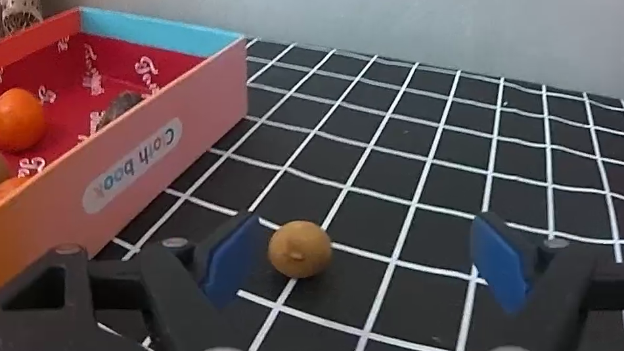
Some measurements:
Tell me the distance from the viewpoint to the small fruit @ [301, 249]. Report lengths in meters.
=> The small fruit @ [301, 249] sits about 0.200 m away.
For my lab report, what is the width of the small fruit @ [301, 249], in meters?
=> Approximately 0.028 m.
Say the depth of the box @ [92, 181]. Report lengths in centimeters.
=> About 19.1 cm from the camera.
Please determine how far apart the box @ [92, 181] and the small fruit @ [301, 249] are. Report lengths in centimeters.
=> It's about 9.8 cm.
